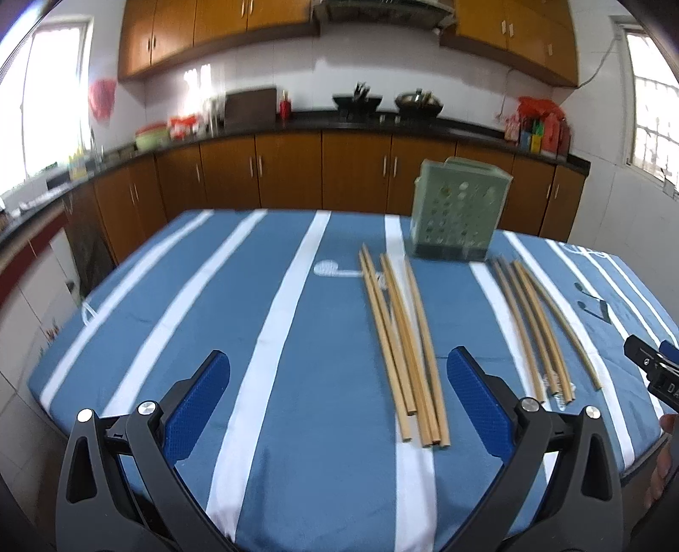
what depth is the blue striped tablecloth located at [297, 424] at roughly 17.4cm
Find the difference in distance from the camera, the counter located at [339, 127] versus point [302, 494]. roughly 110.6cm
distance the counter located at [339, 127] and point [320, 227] roughly 105.4cm
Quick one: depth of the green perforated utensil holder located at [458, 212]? roughly 33.0cm
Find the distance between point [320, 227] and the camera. roughly 44.9cm
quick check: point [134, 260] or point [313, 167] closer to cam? point [134, 260]
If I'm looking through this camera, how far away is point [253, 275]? roughly 33.2cm
